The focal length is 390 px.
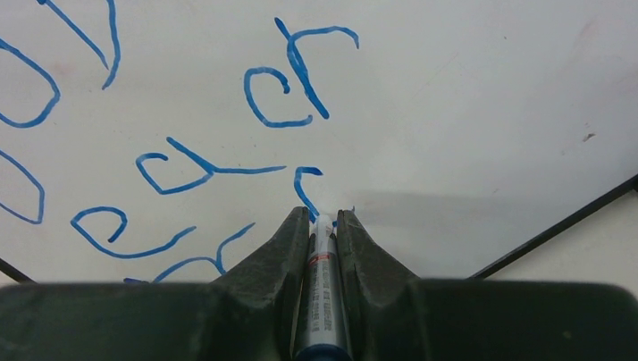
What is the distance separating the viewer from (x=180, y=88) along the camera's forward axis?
16.0 centimetres

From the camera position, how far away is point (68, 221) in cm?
18.6

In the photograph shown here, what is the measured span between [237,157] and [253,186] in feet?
0.051

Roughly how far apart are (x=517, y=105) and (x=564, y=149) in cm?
3.4

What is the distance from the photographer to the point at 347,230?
0.375 feet

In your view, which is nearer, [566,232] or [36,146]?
[36,146]

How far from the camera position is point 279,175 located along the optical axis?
0.177 meters

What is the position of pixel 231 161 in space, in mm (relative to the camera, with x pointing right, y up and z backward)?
(-39, 9, -174)

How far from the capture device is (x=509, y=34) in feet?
0.497

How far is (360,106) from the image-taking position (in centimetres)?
16.4

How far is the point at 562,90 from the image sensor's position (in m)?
0.162

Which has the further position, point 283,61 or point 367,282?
point 283,61

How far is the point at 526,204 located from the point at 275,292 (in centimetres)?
16.0

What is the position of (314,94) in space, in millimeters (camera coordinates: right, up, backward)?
(-1, 36, -161)

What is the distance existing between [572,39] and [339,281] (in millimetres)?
139

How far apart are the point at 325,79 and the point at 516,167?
0.320 ft

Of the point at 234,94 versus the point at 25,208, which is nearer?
the point at 234,94

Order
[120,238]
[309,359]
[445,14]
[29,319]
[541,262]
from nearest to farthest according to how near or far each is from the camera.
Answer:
[29,319] < [309,359] < [445,14] < [120,238] < [541,262]

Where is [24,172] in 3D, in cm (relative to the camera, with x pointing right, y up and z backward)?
(-13.1, 0.4, -17.5)

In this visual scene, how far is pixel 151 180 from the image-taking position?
0.582 feet

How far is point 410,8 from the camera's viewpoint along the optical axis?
0.483ft

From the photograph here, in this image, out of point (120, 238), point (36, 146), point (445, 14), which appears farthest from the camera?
point (120, 238)

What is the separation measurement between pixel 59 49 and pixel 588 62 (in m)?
0.215
